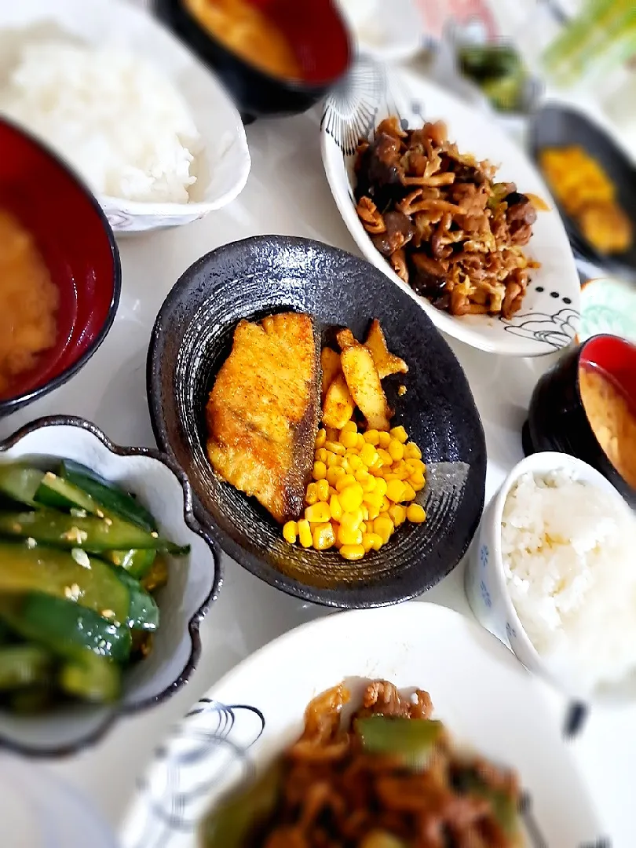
nearer the camera, the white oval plate at pixel [484, 141] or the surface at [135, 344]: the surface at [135, 344]
estimated depth of the fried fish fillet at pixel [267, 412]: 0.480m
camera range to the surface at [17, 84]: 0.392m
the fried fish fillet at pixel [267, 412] → the white oval plate at pixel [484, 141] length: 0.265m
the surface at [58, 268] distance to camera: 0.405m
